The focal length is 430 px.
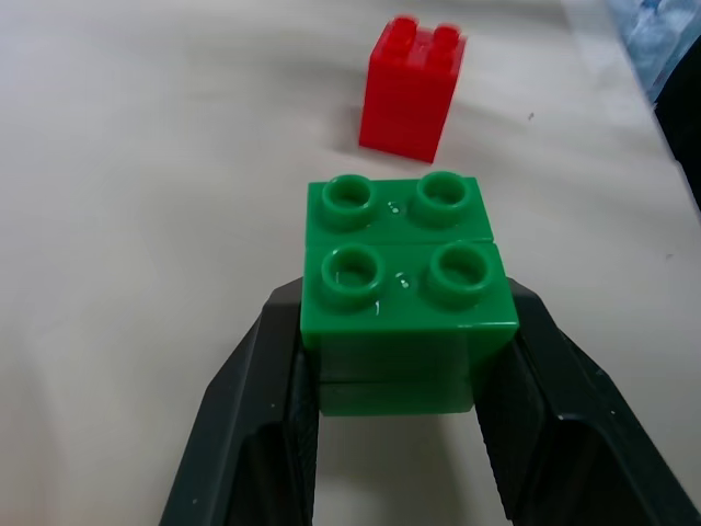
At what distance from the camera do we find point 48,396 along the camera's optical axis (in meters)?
0.101

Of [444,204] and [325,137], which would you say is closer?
[444,204]

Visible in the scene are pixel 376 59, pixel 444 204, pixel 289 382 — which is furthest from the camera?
pixel 376 59

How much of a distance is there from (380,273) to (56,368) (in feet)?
0.295

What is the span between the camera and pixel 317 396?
0.264 feet

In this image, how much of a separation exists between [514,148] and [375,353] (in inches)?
5.66

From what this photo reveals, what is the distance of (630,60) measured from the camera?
0.845 feet

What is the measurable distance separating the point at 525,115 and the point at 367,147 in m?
0.084

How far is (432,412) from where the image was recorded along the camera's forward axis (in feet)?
0.288

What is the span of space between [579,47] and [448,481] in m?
0.273

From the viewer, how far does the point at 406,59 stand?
146 millimetres

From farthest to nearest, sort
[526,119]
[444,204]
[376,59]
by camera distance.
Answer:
[526,119] → [376,59] → [444,204]

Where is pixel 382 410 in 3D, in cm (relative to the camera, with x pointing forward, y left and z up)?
(8.6, -0.6, -3.0)

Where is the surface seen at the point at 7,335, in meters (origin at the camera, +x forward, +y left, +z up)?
(0.109, 0.089, -0.019)

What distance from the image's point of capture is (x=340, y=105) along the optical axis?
189 mm

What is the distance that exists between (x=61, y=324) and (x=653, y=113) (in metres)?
0.271

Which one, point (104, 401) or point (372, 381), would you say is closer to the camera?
point (372, 381)

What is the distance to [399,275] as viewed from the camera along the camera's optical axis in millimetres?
71

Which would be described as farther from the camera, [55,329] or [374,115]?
[374,115]

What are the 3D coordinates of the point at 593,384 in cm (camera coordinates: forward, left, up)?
(6.2, -3.5, -1.8)

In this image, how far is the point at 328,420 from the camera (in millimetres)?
90

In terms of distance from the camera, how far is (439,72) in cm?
14.3
